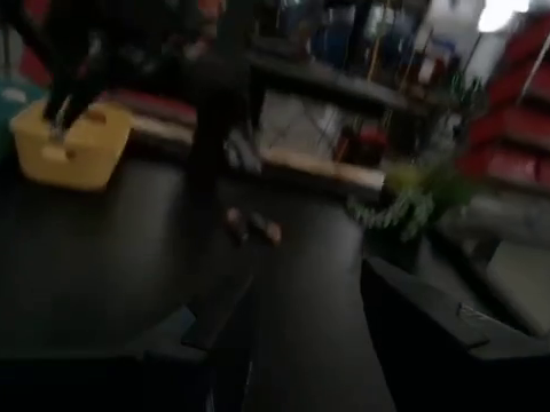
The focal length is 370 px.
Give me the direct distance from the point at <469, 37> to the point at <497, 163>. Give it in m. 2.00
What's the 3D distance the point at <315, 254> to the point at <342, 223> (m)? 0.11
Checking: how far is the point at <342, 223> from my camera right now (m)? 0.53
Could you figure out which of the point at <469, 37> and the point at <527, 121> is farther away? point at <469, 37>
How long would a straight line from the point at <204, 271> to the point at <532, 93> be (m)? 3.21
